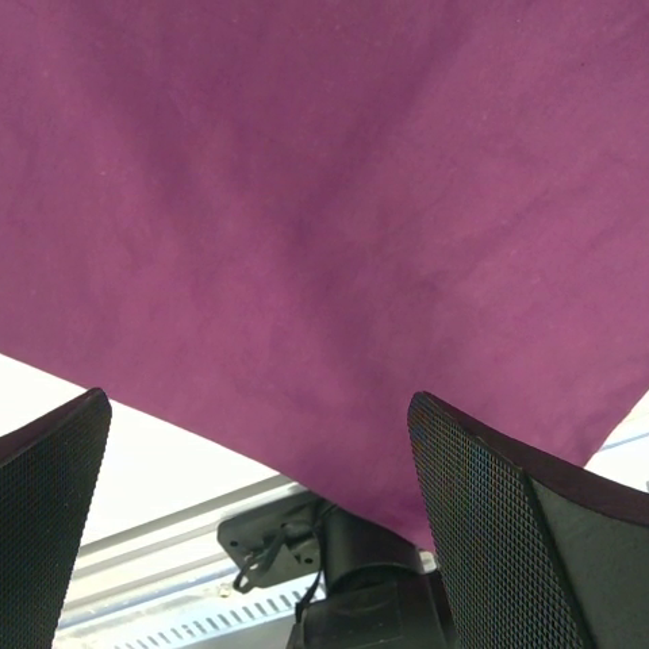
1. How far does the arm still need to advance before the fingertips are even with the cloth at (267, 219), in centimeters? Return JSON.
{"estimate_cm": 14.1}
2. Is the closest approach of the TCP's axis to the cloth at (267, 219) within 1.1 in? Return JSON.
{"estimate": false}
